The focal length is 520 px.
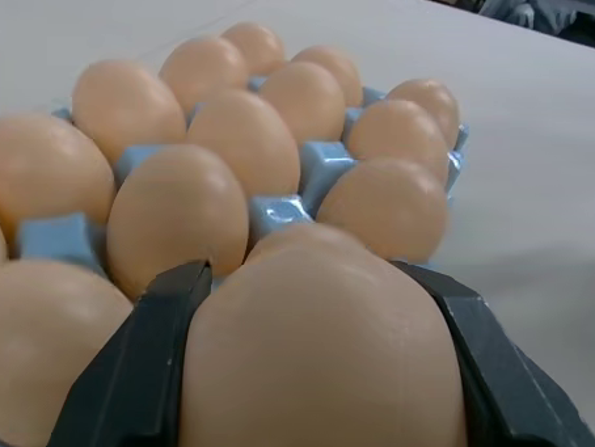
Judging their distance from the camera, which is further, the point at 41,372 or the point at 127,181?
the point at 127,181

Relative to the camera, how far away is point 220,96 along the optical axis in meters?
0.18

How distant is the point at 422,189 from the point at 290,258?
10.8 cm

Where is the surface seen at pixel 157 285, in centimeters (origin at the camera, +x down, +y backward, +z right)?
(1.1, -9.4, -2.6)

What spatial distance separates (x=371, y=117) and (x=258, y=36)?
88 mm

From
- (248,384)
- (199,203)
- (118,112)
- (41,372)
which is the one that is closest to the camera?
(248,384)

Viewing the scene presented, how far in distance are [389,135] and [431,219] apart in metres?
0.05

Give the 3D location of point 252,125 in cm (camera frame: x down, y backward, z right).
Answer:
(-3.3, -17.3, -1.6)

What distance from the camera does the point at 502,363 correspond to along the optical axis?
67mm

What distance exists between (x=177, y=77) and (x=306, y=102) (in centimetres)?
5.7

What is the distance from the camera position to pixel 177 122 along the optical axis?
0.19 m

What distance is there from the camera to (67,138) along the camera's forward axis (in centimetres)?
14.7

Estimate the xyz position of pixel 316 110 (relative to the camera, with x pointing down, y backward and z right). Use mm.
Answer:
(-45, -208, 7)

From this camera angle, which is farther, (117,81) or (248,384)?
(117,81)

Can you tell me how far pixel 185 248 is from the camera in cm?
13.3

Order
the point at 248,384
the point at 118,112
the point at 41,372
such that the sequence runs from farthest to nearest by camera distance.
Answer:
the point at 118,112 > the point at 41,372 > the point at 248,384

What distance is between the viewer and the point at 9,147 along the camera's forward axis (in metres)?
0.14

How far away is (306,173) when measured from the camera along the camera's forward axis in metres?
0.19

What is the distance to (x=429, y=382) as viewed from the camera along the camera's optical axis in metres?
0.06

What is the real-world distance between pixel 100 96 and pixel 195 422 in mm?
151

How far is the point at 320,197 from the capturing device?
190 millimetres

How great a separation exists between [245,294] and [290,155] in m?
0.12

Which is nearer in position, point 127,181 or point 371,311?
point 371,311
